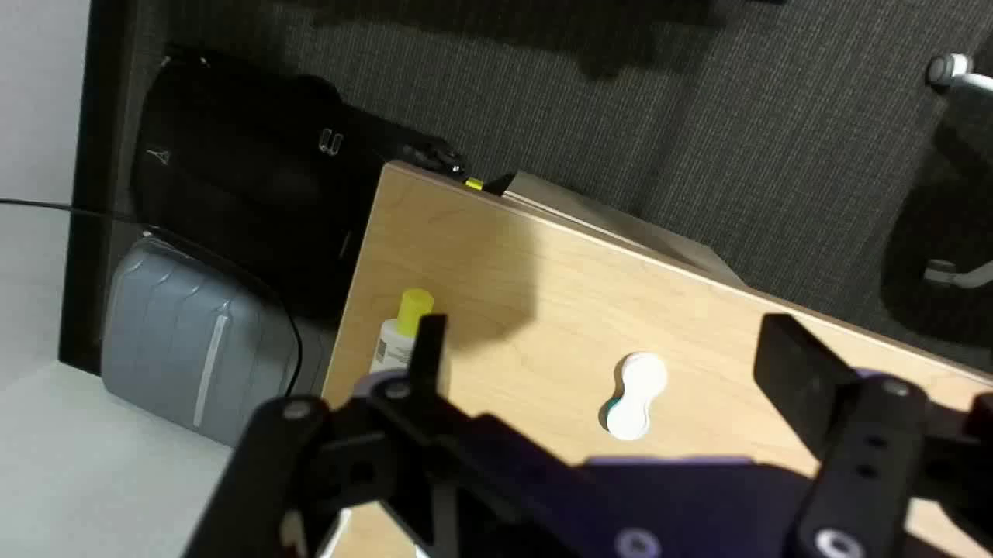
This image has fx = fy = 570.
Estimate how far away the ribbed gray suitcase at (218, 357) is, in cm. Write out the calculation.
True size ≈ 37.3 cm
Edge pixels: (108, 302), (284, 390)
Size in the image = √((284 - 108)² + (390 - 302)²) = 197 px
Distance = focal length · true size / size in the image = 570 · 37.3 / 197 = 107.9 cm
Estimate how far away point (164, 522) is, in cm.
101.6
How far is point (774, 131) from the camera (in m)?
1.06
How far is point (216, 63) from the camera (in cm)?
100.5
